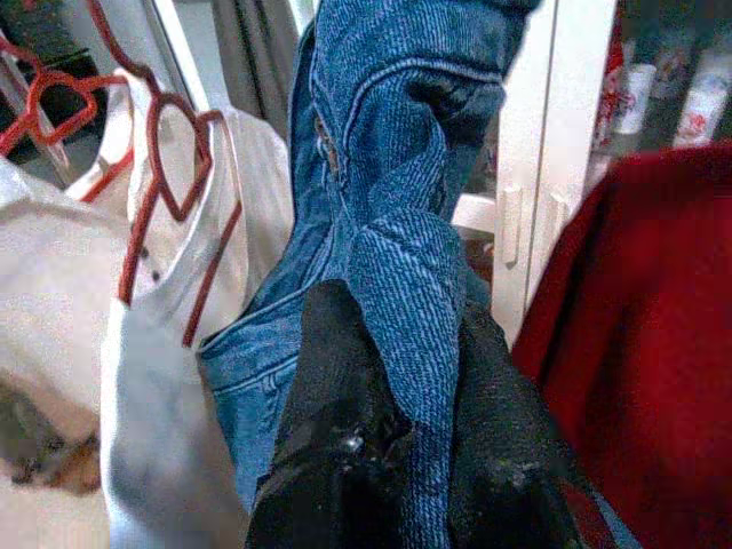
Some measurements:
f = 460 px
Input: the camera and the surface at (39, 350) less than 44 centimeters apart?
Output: Yes.
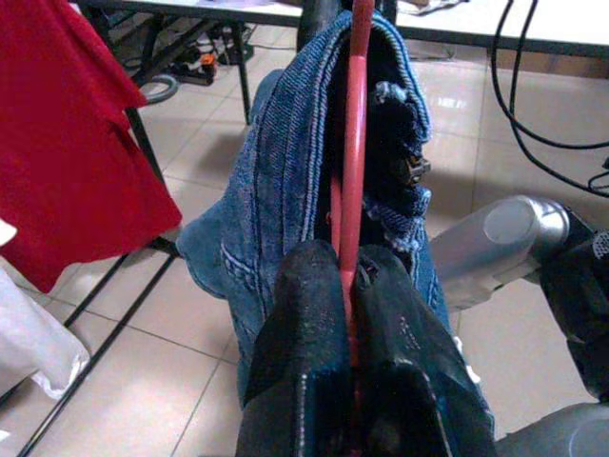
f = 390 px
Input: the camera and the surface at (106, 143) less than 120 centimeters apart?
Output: Yes.
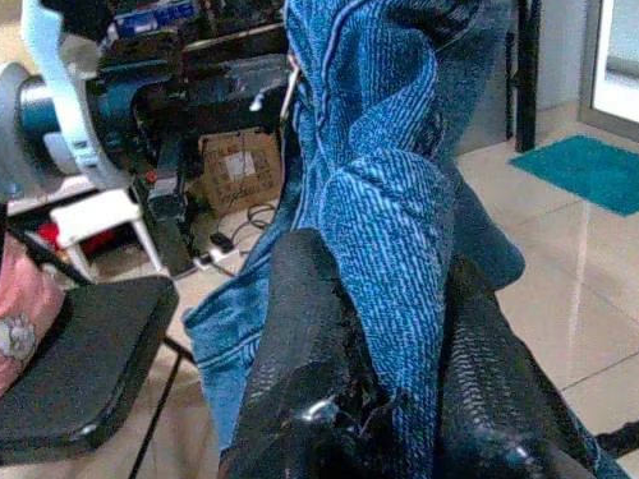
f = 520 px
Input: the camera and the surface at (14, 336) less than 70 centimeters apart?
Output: No.
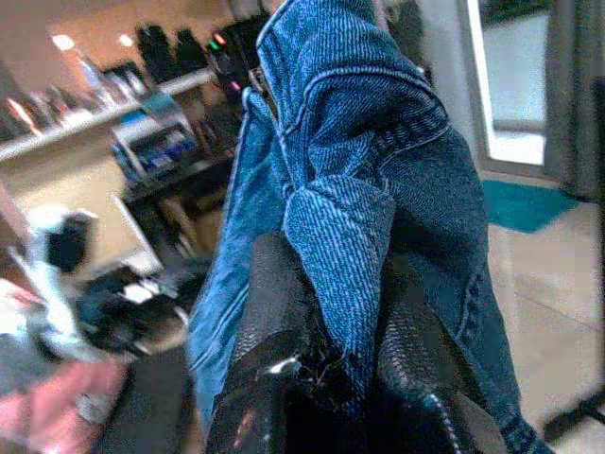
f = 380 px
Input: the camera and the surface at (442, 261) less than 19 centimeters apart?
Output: Yes.
